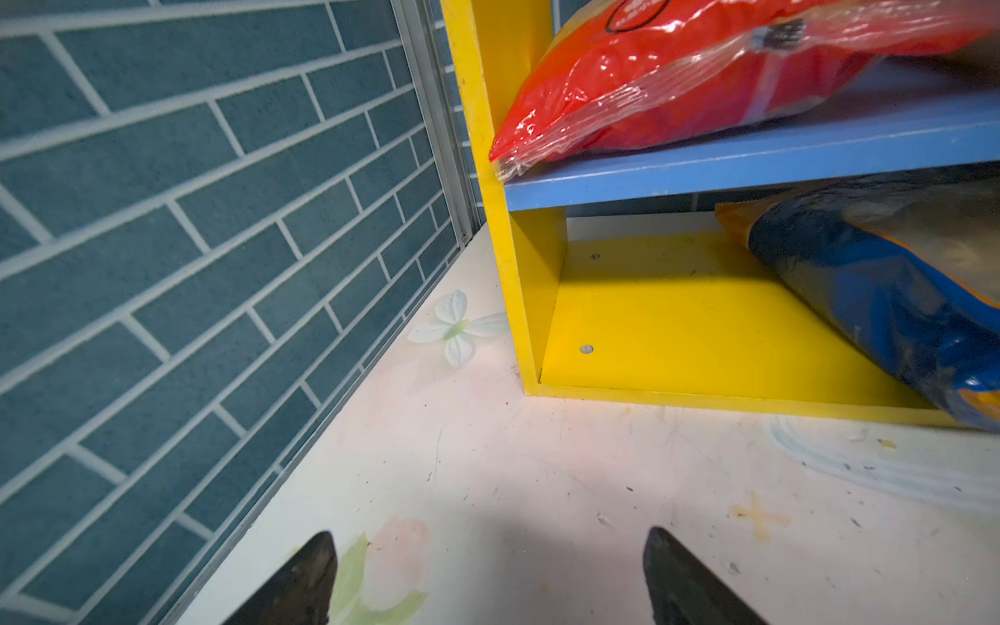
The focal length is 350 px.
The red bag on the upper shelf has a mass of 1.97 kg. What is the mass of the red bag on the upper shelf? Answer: The red bag has a mass of 1.97 kg.
In which direction and by how much should the end effector translate sideways to align with the blue-orange bag located at <892, 302>, in centimetres? Digits only. Positive means right. Answer: 21.5
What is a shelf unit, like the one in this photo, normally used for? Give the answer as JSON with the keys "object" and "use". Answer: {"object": "shelf unit", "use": "storing or displaying items"}
Tell me the distance from the viewpoint to the blue-orange bag located at <892, 302>. (in centimetres) Digits only. Answer: 18.4
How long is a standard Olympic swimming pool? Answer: A standard Olympic swimming pool is 50 metres long.
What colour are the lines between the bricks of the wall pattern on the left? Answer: The lines between the bricks are light grey.
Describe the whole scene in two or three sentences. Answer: A yellow shelf unit with a blue shelf board stands on a pale surface decorated with faded floral designs. A shiny red bag rests on the upper shelf, and a blue bag with orange parts lies in the compartment below. On the left is a blue-grey wall with a brick pattern and light lines, and two dark gripper tips show at the bottom edge.
